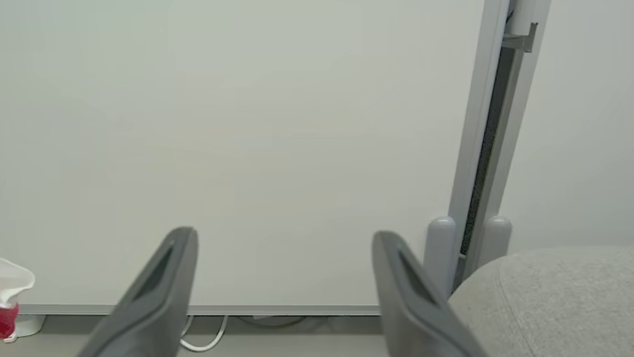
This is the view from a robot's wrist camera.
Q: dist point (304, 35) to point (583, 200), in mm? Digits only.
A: 459
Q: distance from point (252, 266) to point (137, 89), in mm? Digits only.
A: 299
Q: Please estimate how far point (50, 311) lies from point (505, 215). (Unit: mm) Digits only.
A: 734
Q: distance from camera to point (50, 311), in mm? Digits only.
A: 688
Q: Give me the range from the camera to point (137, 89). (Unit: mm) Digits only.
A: 562
